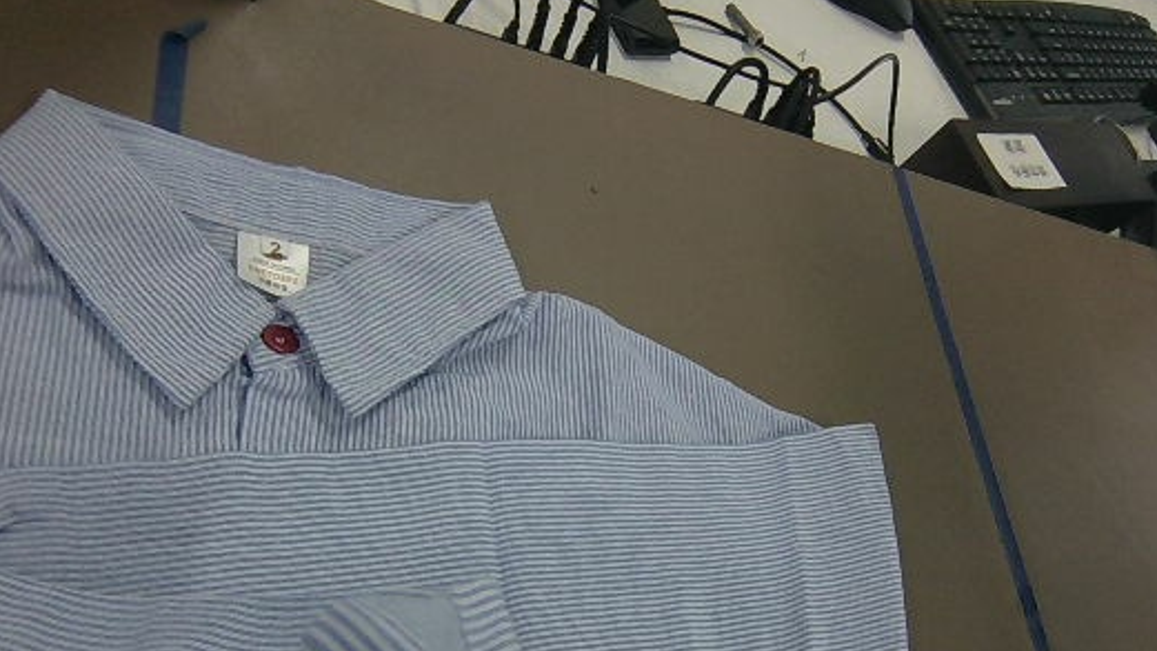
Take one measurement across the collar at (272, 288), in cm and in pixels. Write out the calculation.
Physical size ~ 14.9 cm
Opposite edges: (27, 226), (463, 338)
Apparent size = sqrt((463 - 27)**2 + (338 - 226)**2) = 450 px
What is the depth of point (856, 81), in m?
0.832
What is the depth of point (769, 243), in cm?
52.0
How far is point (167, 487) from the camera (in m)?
0.321
